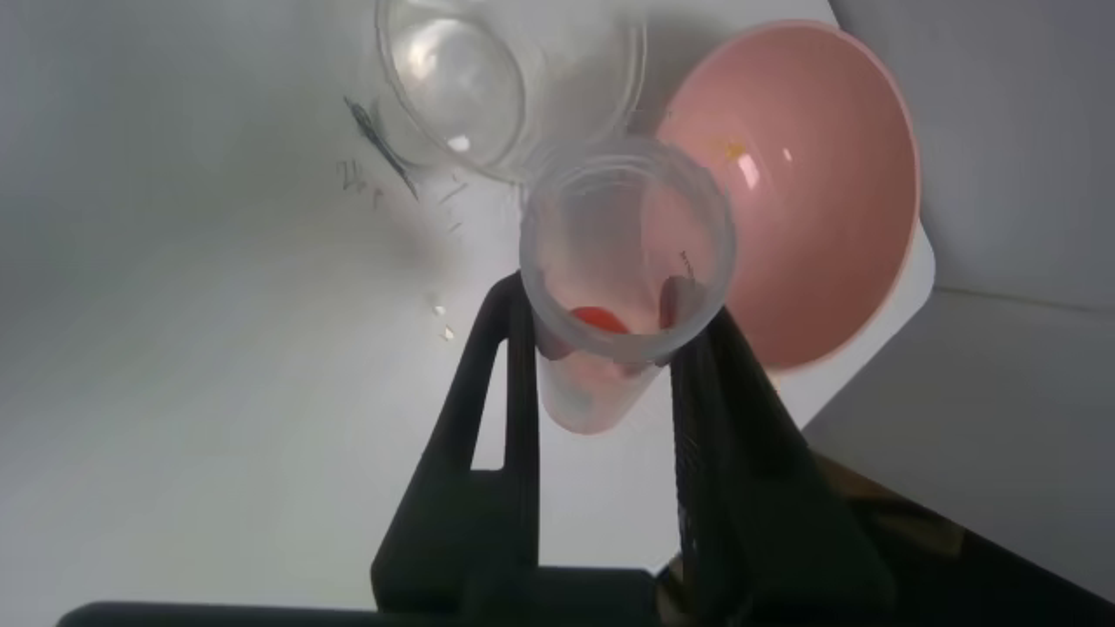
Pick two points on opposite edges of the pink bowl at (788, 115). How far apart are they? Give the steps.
Physical size: about 14.4 cm
Edges: (746, 33), (865, 325)
Size in the image = sqrt((865 - 746)^2 + (325 - 33)^2) = 315 px
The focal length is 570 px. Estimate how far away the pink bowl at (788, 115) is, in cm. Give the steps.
Depth = focal length * physical size / size in the image = 570 * 14.4 / 315 = 26.1 cm
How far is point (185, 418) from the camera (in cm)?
23.9
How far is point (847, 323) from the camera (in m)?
0.27
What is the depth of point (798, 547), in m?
0.07
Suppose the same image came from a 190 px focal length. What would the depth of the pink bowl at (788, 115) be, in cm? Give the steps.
Depth = focal length * physical size / size in the image = 190 * 14.4 / 315 = 8.7 cm
